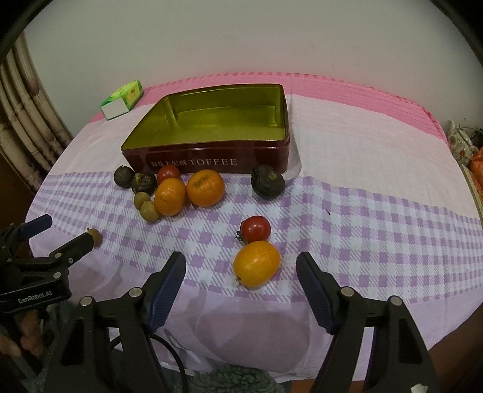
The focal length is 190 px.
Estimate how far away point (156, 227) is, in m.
0.206
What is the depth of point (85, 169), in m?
0.308
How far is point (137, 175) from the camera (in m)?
0.220
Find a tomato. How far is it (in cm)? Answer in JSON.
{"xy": [168, 171], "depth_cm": 21.8}
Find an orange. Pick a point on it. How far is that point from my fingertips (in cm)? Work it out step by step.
Where the fingertips would meet: at (241, 256), depth ≈ 12.9 cm
Orange: at (205, 187), depth ≈ 19.0 cm
Ahead = object depth - fingertip depth = 19.0 - 12.9 = 6.1 cm
Right of the fingertips ≈ -3.7 cm
Down from the fingertips ≈ -5.5 cm
Distance = sqrt(ahead^2 + right^2 + down^2) = sqrt(6.1^2 + (-3.7)^2 + (-5.5)^2) = 9.0 cm
